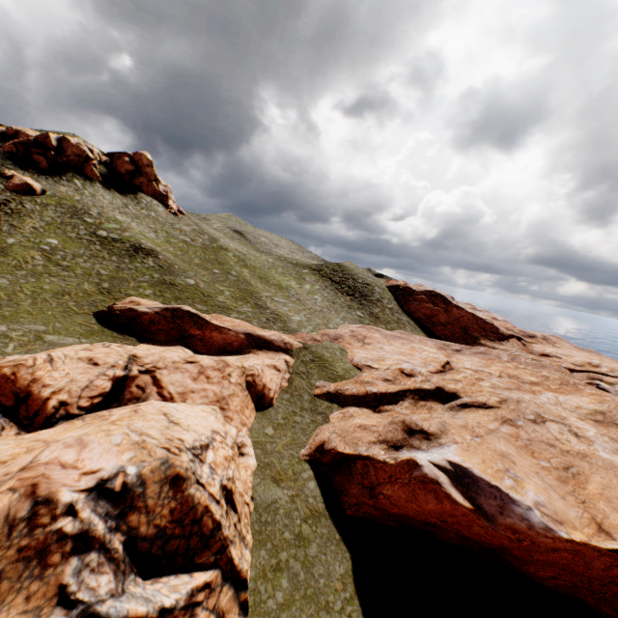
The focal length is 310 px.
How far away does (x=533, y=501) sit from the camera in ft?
55.0

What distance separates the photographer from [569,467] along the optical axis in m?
21.4

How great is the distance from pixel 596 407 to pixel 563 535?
86.0 ft

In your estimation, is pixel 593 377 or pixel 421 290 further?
pixel 421 290

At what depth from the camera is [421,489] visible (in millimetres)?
16719

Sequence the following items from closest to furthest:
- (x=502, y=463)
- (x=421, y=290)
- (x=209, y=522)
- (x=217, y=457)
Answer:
(x=209, y=522), (x=217, y=457), (x=502, y=463), (x=421, y=290)

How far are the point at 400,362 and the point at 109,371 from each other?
27.9 m

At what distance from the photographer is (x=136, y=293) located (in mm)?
32500

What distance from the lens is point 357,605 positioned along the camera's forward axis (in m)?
15.0

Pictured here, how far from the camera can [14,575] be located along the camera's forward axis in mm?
8625

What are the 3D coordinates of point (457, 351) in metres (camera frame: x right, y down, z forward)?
(21.86, 6.34, 45.56)

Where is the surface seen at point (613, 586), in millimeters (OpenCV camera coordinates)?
(16191, 14754, 16422)

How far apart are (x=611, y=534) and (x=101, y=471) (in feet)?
78.7

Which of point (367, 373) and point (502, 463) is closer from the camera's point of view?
point (502, 463)

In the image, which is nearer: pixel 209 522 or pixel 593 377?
pixel 209 522

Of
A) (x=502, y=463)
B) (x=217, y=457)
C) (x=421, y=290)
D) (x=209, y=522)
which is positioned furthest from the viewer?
(x=421, y=290)

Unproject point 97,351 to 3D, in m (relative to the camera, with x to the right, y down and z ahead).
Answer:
(-14.54, 2.88, 21.20)

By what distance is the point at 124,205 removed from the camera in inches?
1948

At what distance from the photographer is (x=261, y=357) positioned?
28.2 meters

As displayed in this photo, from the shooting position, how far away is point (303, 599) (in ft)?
47.7

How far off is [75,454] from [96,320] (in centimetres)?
1852

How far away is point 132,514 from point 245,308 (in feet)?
91.1

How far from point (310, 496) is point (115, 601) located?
39.4 feet
